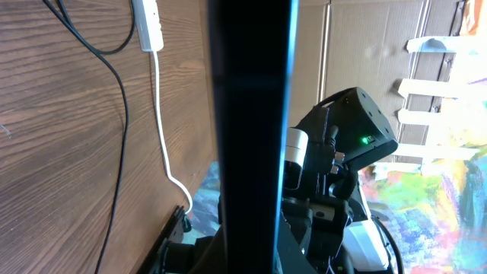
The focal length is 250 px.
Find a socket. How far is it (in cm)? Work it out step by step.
Pixel: (149, 33)
Edges: (137, 27), (159, 23)
Apparent size = √((159 − 137)² + (27 − 23)²) = 22 px
Real size ≈ 4.7 cm
Depth = focal length × real size ÷ apparent size = 250 × 4.7 ÷ 22 = 53.4 cm
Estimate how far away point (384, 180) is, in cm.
102.5
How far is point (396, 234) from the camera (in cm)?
111.1
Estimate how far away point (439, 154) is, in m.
0.95
